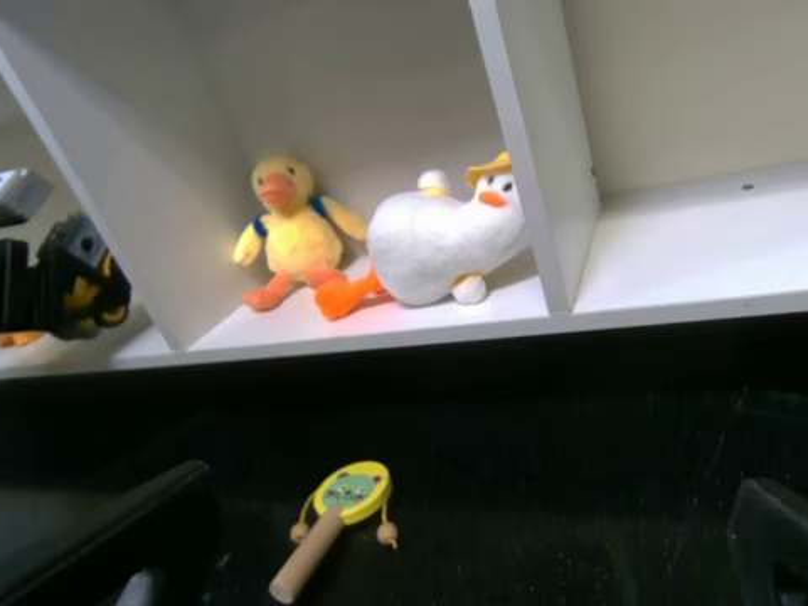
(1) If the gripper were moved 600 millimetres forward, would its fingertips stop short of the white goose plush? True or false?
Solution: False
(2) The location of the small yellow rattle drum near (347, 497): how do I move the tan handle near (307, 556) there, using the camera's left/right, up/down and forward/back? (in mm) Count left and up and forward as positive.
Solution: (-14, 21, 36)
(3) The white goose plush is the target. Which way does the tan handle have to move in the image to reach it, right or left?
Solution: right
(4) In the image, to move the small yellow rattle drum to the white goose plush, is the direction down or up?
Solution: up
